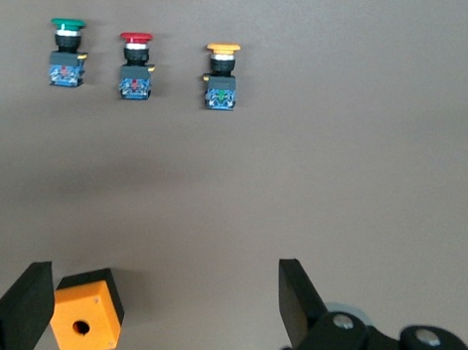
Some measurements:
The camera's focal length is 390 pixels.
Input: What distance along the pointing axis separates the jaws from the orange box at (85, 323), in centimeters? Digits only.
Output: 30.5
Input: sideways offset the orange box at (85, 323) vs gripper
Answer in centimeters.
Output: 12.2 to the left
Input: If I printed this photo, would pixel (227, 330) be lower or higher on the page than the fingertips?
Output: lower
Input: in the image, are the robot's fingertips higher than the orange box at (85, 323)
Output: yes
